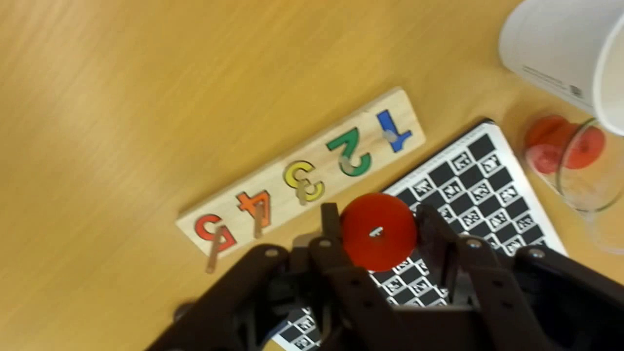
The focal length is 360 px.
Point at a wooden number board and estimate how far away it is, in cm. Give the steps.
Location: (320, 163)
Edge pixels: (194, 243), (414, 112)
Size in the image = sqrt((414 - 194)^2 + (243 - 112)^2) = 256 px
Real size ≈ 21.6 cm
Distance from the camera = focal length * real size / size in the image = 360 * 21.6 / 256 = 30.4 cm
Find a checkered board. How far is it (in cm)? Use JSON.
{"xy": [480, 187], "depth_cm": 32.9}
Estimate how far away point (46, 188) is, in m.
0.28
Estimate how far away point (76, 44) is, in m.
0.24
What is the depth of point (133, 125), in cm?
27.0
